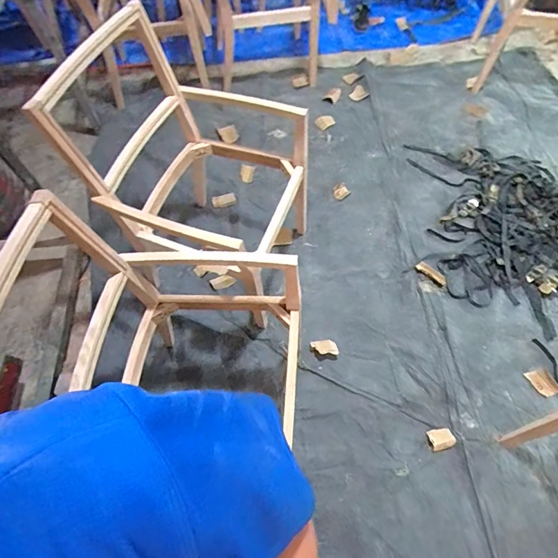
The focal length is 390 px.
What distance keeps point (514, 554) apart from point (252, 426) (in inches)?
53.86

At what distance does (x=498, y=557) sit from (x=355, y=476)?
0.468m

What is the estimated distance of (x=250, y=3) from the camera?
2.439 metres

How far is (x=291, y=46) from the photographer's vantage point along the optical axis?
229.2 cm

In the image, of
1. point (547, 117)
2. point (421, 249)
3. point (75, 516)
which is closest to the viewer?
point (75, 516)

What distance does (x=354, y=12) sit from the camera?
2393 mm

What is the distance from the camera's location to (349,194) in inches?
73.72

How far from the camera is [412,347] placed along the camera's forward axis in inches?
58.70

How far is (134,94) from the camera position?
6.986ft

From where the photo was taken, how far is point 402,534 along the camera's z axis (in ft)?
4.040

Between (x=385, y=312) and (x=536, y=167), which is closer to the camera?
(x=385, y=312)

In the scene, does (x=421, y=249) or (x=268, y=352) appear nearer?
(x=268, y=352)

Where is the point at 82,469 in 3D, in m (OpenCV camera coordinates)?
(-0.085, 0.082, 0.170)

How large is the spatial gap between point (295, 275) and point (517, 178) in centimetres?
141.2

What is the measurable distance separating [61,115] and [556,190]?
2.472m

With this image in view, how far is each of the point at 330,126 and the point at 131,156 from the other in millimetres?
1204

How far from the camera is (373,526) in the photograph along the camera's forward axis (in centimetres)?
124.6

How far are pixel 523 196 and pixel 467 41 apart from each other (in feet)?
3.965

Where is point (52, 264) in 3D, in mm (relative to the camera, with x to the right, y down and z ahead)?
(-989, -62, 1705)

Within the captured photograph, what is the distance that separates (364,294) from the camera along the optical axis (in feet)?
5.285

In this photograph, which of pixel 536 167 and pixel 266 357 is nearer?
pixel 266 357

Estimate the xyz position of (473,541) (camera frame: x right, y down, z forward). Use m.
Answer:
(0.605, 0.813, 1.214)

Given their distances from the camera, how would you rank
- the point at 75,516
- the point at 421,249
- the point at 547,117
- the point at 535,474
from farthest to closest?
1. the point at 547,117
2. the point at 421,249
3. the point at 535,474
4. the point at 75,516
